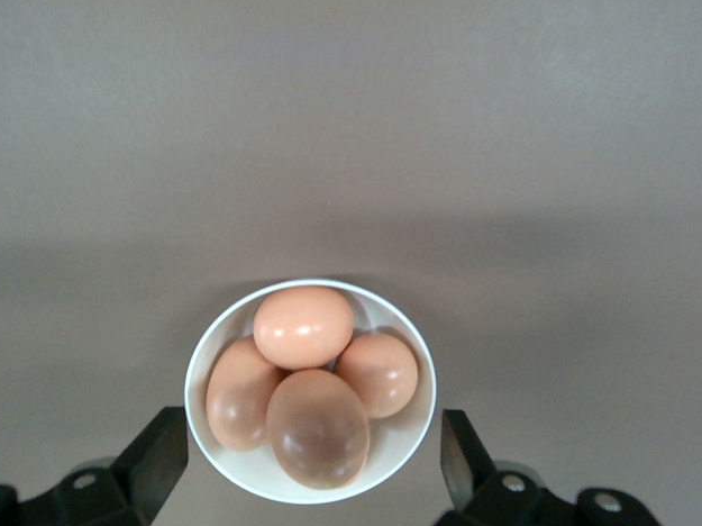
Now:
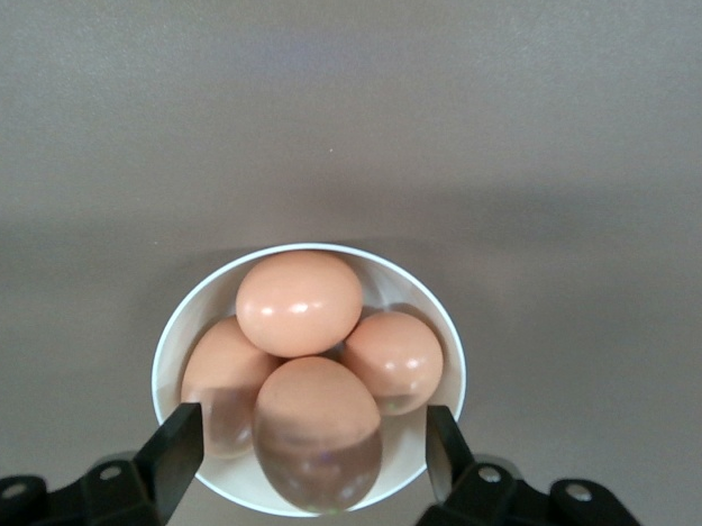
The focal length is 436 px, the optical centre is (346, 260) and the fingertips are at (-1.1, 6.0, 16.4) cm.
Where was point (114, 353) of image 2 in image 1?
[147, 367]
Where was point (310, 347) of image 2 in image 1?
[311, 362]
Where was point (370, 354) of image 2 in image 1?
[359, 368]
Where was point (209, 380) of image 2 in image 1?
[229, 389]
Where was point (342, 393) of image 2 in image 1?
[336, 398]
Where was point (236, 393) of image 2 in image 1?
[251, 399]
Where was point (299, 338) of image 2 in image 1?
[303, 355]
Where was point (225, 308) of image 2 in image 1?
[241, 330]
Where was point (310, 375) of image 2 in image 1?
[312, 384]
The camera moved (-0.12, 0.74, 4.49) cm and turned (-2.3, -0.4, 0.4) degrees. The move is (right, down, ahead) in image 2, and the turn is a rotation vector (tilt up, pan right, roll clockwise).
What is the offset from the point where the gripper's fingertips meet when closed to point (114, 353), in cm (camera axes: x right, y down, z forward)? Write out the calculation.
Match in image 1: (147, 367)
Lens distortion: small
With the camera's turn undone = (147, 367) rotated by (2.3, 0.4, -0.4) degrees = (153, 350)
Disparity in x = 153 - 114 = 39 px
Pixels from centre = 153 - 346 = -193 px
Depth = (focal length × move right - pixels from centre × move ahead) / disparity = (436 × (-0.12) - (-193) × 4.49) / 39 = (-52.32 - (-866.57)) / 39 = 814.25 / 39 = 20.9 cm
Right of the camera ≈ -11.3 cm
Down from the camera ≈ 4.5 cm
Offset = (right, down, depth) - fingertips = (-11.3, 4.5, 20.9) - (-1.1, 6.0, 16.4) = (-10.2, -1.5, 4.5) cm
Would closing now pinch that exact spot? no
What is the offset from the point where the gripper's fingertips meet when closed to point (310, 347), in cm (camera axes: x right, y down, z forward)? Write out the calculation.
Match in image 1: (311, 362)
Lens distortion: small
With the camera's turn undone = (311, 362) rotated by (2.3, 0.4, -0.4) degrees = (315, 344)
Disparity in x = 315 - 310 = 5 px, too small to triangulate
Depth by eye ≈ 16.6 cm
Right of the camera = (x - centre x) × depth / focal length = (310 - 346) × 16.6 / 436 = -1.4 cm
Down from the camera = (y - centre y) × depth / focal length = (347 - 260) × 16.6 / 436 = 3.3 cm
Offset = (right, down, depth) - fingertips = (-1.4, 3.3, 16.6) - (-1.1, 6.0, 16.4) = (-0.3, -2.7, 0.2) cm
Would closing now pinch that exact spot? no
